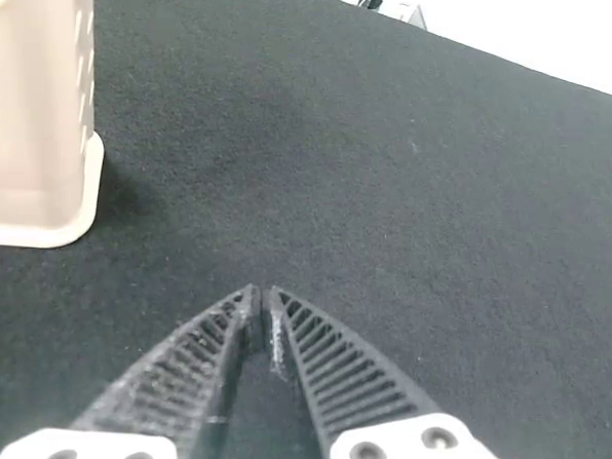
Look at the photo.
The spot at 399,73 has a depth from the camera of 327 millimeters.
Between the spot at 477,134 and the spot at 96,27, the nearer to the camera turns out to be the spot at 96,27.
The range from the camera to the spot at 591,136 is 359 millimeters.
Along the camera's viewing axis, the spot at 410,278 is 231 millimeters out.
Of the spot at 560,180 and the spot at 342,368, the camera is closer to the spot at 342,368.
